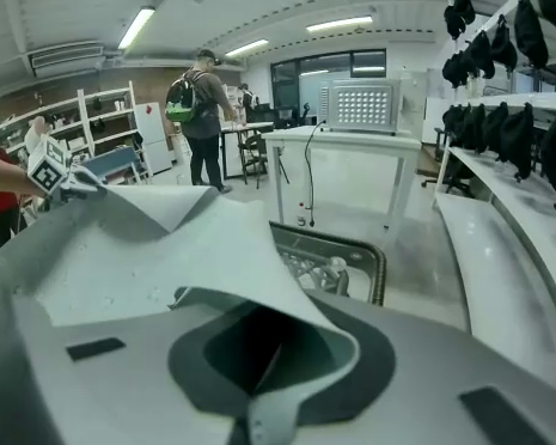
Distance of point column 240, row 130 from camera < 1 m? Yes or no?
no

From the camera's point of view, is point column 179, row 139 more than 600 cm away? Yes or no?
no

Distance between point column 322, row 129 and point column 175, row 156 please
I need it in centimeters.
455.7 cm

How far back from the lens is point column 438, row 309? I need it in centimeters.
75.4 cm

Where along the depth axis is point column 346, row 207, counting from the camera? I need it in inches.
67.7 in

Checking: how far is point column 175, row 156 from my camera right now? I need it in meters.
4.175 m

